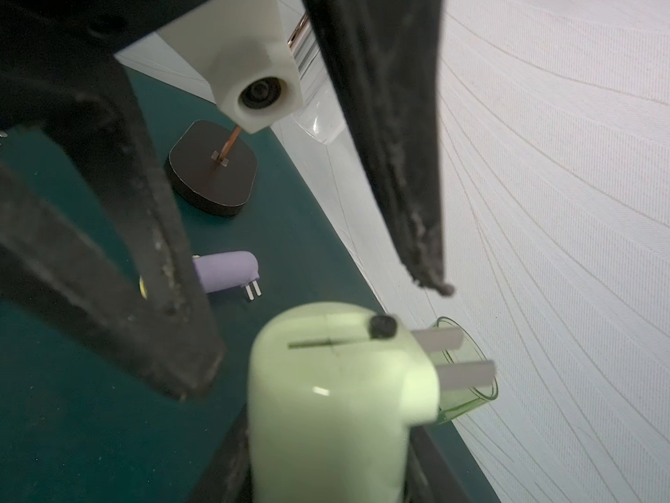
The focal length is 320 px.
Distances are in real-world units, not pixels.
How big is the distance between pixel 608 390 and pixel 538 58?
423mm

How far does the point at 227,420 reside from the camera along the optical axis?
0.282 meters

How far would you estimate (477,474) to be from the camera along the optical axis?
1.590 ft

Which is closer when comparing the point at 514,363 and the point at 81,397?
the point at 81,397

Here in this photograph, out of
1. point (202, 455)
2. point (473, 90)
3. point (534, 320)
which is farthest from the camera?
point (473, 90)

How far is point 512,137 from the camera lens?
0.477 m

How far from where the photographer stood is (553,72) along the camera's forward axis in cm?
44.8

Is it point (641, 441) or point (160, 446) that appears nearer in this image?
point (160, 446)

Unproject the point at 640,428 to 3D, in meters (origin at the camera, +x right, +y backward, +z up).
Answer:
(0.360, -0.404, -0.196)

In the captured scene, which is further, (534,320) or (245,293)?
(534,320)

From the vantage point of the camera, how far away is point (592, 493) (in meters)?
0.427

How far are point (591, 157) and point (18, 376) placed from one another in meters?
0.616

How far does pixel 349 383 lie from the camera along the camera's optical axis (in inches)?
2.60

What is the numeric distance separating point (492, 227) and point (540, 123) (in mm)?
149

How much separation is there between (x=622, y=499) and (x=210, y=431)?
1.610ft

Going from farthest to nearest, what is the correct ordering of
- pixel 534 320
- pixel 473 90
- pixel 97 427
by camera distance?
1. pixel 473 90
2. pixel 534 320
3. pixel 97 427

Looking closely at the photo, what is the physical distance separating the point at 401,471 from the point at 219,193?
16.78 inches

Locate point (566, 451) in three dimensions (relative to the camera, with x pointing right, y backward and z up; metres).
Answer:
(0.302, -0.444, -0.244)

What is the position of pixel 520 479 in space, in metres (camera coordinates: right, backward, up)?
(0.258, -0.472, -0.298)

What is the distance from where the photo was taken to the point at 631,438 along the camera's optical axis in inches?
16.07

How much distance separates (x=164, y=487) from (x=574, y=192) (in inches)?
21.18

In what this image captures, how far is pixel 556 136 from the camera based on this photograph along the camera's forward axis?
0.447 metres

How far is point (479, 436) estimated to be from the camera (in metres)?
0.504
